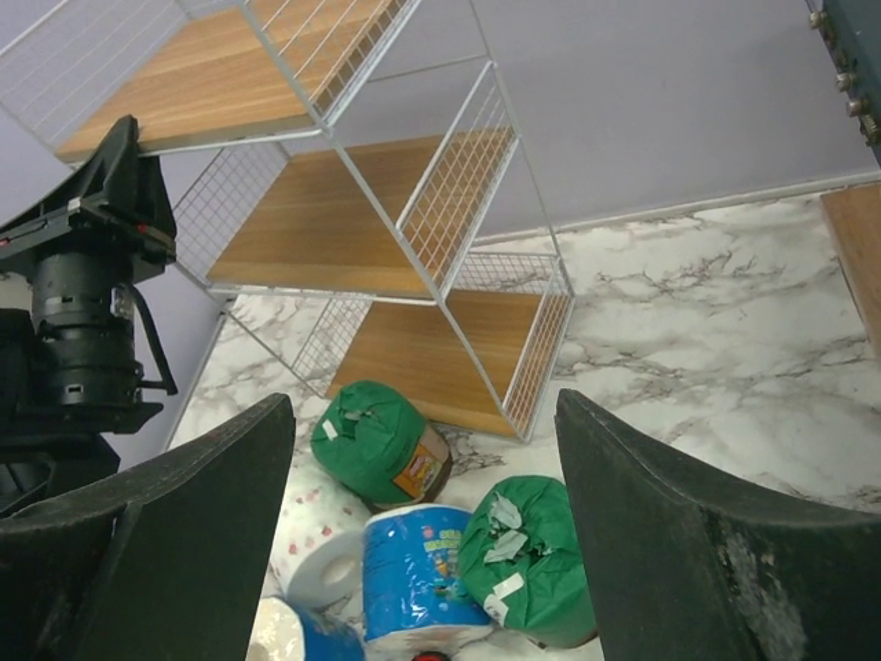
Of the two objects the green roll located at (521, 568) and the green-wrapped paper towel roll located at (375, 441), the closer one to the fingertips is the green roll.
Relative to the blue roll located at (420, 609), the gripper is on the right.
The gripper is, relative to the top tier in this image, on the right.
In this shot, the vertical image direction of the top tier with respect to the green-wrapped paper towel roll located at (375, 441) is up.
